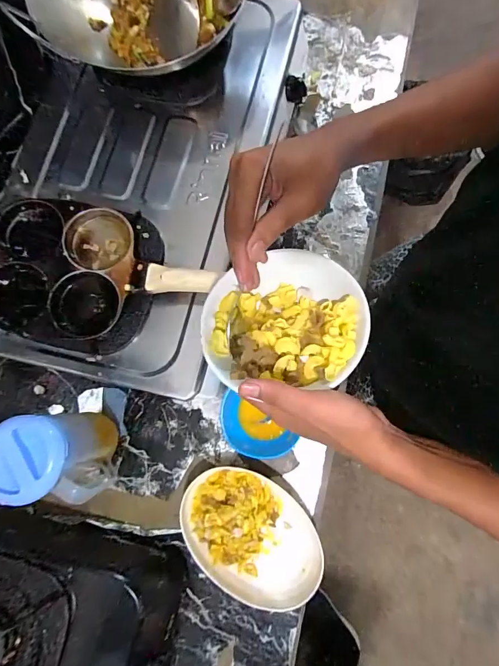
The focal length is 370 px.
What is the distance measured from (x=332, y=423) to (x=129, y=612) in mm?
466

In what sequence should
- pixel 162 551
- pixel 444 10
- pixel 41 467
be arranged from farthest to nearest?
pixel 444 10, pixel 162 551, pixel 41 467

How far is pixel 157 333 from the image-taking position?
0.602 meters

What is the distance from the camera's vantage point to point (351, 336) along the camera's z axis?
0.336m

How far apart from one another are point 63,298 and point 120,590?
408 millimetres

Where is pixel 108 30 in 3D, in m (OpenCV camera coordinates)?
(-0.219, -0.485, 0.600)

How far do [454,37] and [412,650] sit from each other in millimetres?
2546

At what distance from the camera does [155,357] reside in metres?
0.585

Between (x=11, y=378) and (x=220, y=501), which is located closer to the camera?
(x=220, y=501)

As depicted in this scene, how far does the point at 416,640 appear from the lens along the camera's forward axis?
4.483 feet

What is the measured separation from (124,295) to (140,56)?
1.257ft

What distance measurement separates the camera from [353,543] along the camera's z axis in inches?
53.31

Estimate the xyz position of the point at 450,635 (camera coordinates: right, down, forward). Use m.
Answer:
(0.750, 1.105, 1.356)

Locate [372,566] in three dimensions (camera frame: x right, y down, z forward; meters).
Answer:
(0.458, 0.837, 1.353)

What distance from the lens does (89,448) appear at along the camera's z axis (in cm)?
58.8

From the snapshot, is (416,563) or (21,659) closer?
(21,659)

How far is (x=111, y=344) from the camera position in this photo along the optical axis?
55.7 cm

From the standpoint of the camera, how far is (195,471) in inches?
25.53

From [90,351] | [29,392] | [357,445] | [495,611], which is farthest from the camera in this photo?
[495,611]

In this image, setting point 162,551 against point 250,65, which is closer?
point 162,551

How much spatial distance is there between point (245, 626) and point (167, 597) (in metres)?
0.137

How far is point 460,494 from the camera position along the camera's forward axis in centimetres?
28.9

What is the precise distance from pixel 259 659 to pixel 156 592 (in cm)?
19.7
